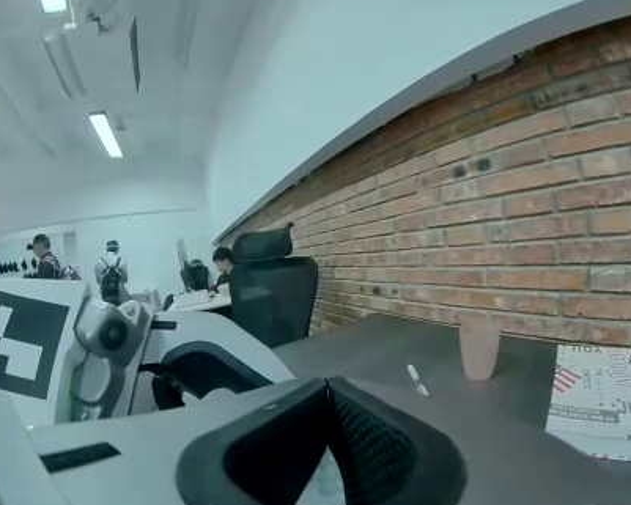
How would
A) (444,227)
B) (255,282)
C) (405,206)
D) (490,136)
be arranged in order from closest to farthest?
1. (490,136)
2. (444,227)
3. (405,206)
4. (255,282)

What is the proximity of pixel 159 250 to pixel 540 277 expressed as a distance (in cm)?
469.1

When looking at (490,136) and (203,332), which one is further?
(490,136)

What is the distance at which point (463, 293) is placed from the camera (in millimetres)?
589

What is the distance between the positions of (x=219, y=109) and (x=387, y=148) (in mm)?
2902

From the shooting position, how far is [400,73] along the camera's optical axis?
1.725ft

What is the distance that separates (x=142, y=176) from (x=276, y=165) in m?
3.86

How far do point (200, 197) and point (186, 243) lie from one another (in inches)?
33.69

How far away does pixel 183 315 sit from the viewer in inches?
5.76

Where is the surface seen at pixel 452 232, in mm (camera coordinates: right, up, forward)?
(381, 60, 603)

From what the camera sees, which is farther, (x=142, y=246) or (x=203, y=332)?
(x=142, y=246)

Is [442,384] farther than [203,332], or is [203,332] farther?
[442,384]

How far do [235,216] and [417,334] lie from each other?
204.7 cm

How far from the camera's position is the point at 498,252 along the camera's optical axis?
0.50m

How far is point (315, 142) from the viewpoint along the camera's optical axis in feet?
3.03

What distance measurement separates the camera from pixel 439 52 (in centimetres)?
41.7

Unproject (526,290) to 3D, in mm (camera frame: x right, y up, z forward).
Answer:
(497, -86, 439)

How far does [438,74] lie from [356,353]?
2.402ft

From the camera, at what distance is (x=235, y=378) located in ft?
0.43

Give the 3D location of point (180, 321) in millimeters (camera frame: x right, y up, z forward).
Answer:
(-89, -44, 143)

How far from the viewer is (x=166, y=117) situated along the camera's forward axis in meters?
2.92

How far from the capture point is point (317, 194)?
3.944ft

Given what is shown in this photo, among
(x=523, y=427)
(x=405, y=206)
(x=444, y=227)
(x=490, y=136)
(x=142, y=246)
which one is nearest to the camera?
(x=523, y=427)
